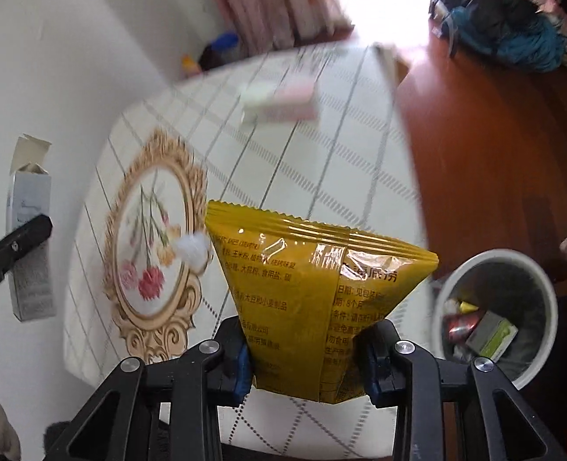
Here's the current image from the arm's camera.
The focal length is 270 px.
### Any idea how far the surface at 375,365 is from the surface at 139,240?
Approx. 358 millimeters

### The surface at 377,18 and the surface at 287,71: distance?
Approx. 1180 millimeters

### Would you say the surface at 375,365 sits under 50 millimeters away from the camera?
No

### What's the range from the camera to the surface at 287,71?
Approx. 369 millimeters

